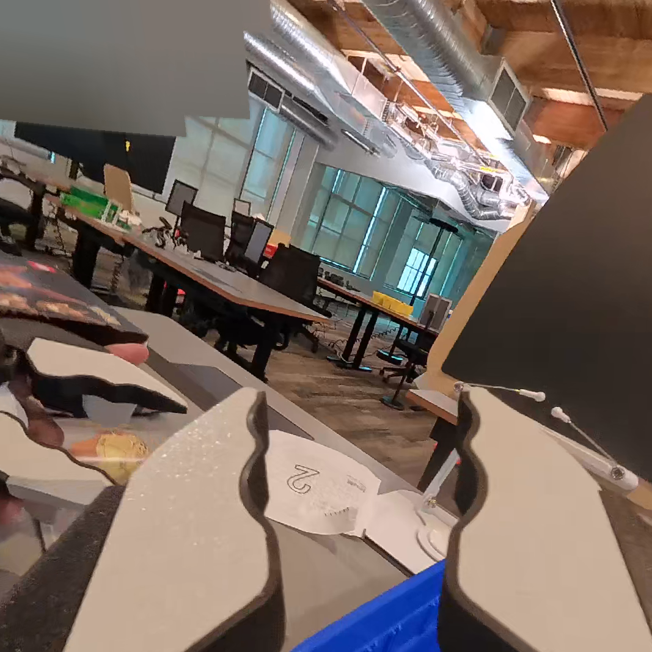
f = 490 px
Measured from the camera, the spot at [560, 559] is 6.9 cm away.
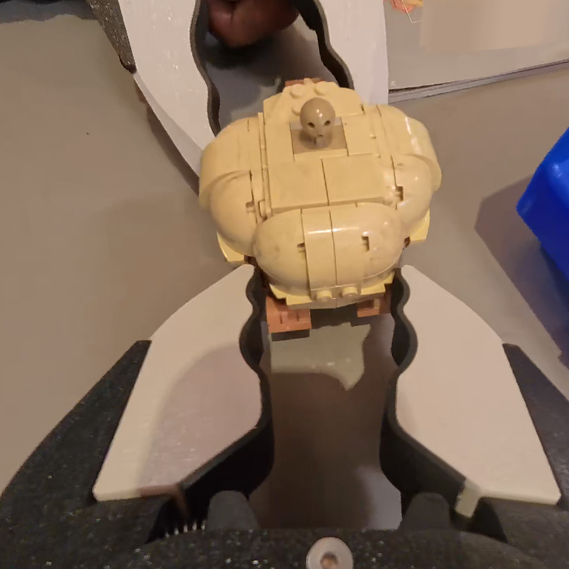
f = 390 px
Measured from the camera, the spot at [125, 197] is 20.4 cm away.
